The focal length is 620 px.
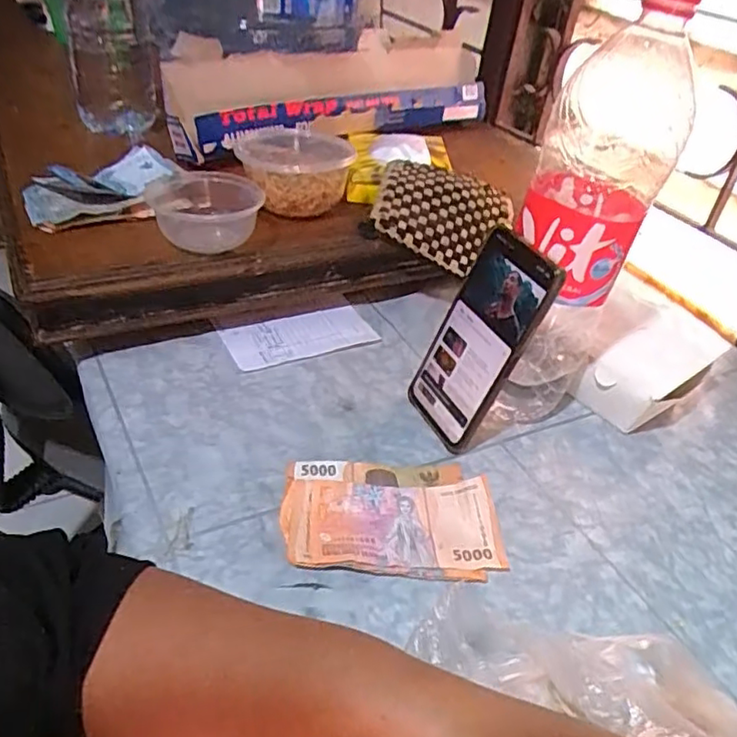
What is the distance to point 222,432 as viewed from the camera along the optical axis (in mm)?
480

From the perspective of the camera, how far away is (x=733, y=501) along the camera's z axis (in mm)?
484

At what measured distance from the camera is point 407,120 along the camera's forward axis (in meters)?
0.81

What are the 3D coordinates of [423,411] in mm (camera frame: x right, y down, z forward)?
(47, 37, 525)

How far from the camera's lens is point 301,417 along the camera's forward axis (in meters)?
0.51

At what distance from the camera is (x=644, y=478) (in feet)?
1.62

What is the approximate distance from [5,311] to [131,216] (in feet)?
0.66

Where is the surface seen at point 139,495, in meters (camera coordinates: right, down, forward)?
(-0.158, 0.088, 0.427)

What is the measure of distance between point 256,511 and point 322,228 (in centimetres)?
29.2

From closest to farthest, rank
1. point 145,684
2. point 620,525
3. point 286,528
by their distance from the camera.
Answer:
point 145,684
point 286,528
point 620,525

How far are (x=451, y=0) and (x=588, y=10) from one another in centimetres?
27.6

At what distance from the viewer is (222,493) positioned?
0.43 metres

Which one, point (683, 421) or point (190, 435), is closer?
point (190, 435)

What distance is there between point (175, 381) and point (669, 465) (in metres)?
0.42

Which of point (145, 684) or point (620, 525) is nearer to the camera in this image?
point (145, 684)

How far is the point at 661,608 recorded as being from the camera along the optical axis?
403 mm

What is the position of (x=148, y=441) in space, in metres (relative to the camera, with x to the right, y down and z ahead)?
(-0.165, 0.055, 0.464)

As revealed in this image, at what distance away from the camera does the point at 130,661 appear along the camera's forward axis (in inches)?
10.59

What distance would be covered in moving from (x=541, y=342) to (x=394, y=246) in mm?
203

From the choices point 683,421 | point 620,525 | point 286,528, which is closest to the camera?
point 286,528

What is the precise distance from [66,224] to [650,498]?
54.0cm

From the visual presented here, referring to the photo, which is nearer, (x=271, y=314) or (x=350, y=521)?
(x=350, y=521)

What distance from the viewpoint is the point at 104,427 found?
475mm
